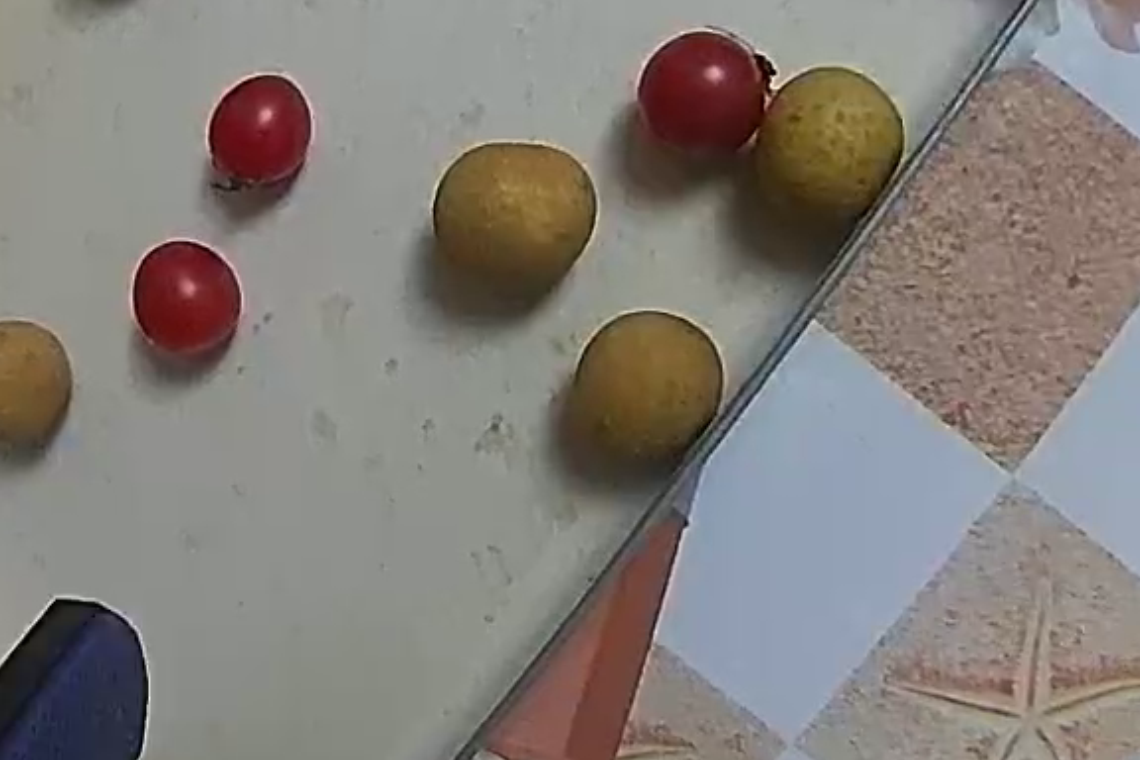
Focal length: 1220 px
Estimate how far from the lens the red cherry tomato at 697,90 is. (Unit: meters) 0.208 meters
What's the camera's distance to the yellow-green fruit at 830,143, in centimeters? 20.0 centimeters
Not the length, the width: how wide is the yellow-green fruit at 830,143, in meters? 0.024 meters
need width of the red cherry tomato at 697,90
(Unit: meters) 0.022 meters
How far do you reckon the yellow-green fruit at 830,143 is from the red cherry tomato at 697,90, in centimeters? 2.5 centimeters
